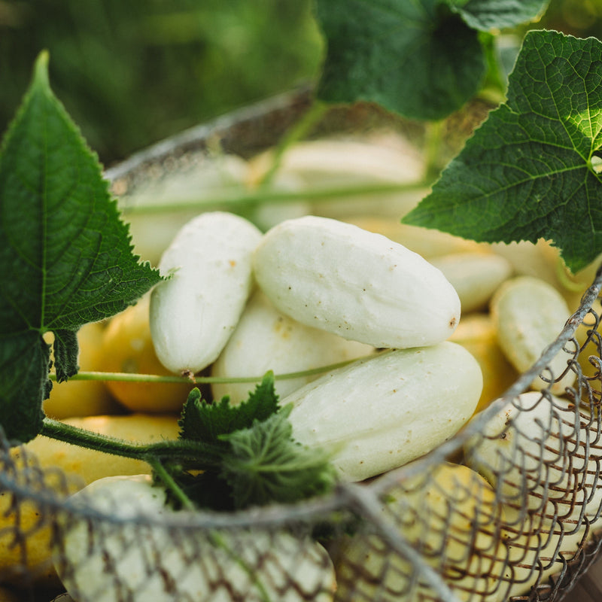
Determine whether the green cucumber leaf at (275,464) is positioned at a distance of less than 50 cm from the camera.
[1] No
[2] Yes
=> 2
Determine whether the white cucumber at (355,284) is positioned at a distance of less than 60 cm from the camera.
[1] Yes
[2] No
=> 1
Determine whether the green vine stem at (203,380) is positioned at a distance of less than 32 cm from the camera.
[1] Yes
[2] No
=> 2
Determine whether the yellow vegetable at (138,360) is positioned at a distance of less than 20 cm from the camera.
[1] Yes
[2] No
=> 2
